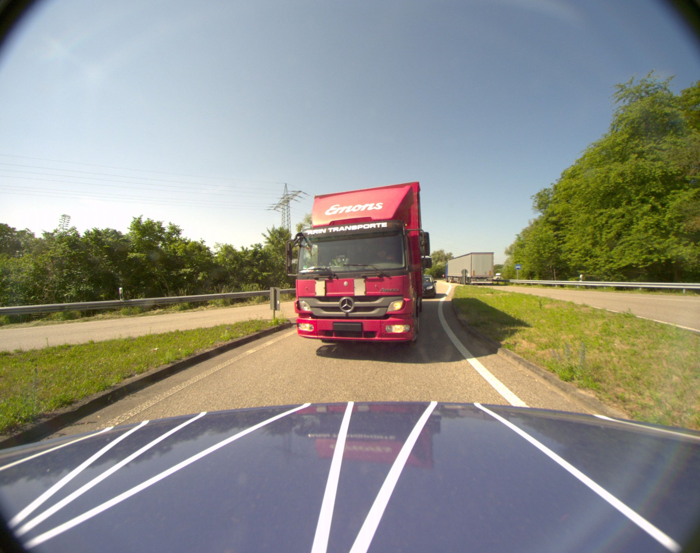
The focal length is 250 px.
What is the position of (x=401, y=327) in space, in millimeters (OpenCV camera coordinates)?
(829, 808, 4090)

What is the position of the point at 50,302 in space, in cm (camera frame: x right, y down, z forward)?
(-1845, 141, 1506)

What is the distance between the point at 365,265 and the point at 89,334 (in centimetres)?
976

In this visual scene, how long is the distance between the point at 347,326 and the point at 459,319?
5270 mm

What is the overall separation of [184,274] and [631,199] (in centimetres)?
3701

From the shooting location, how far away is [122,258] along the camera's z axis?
1592 centimetres

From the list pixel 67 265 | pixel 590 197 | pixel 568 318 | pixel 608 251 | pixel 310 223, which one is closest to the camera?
pixel 310 223

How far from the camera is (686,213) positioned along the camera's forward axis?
18.8 meters

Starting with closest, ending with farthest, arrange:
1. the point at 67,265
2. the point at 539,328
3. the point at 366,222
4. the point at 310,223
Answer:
the point at 366,222, the point at 310,223, the point at 539,328, the point at 67,265

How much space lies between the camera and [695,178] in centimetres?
1822

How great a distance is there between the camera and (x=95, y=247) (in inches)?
599

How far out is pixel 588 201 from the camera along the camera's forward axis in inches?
996

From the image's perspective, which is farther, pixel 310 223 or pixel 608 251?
pixel 608 251

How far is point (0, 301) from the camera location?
554 inches

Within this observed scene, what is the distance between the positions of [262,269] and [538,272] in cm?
3675

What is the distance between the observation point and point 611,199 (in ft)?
89.6

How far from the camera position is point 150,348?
5.81m

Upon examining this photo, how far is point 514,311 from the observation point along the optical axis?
29.9 ft

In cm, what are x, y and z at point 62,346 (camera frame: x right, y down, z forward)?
(-792, 185, 674)

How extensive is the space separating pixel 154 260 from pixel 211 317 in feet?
31.4

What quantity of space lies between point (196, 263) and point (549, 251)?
1494 inches

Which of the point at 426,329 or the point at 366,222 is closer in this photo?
the point at 366,222

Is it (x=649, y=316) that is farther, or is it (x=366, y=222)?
(x=649, y=316)
